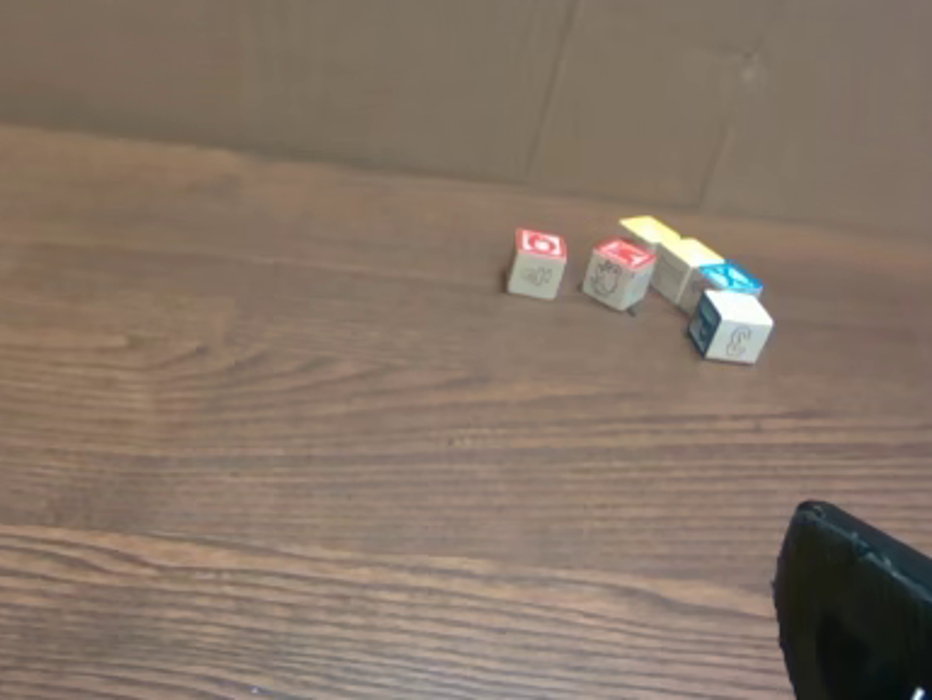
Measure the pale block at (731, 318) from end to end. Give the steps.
Physical size ≈ 3.9 cm
Endpoints: (725, 362), (735, 295)
Size in pixels = √((735 − 725)² + (362 − 295)²) = 68 px
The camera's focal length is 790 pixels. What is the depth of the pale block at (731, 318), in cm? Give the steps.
Distance from the camera = focal length × physical size / size in pixels = 790 × 3.9 / 68 = 45.3 cm
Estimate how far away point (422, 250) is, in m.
0.515
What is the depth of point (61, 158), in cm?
56.1
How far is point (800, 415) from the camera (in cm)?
41.5
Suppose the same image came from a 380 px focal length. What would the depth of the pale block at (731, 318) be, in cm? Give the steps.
Distance from the camera = focal length × physical size / size in pixels = 380 × 3.9 / 68 = 21.8 cm
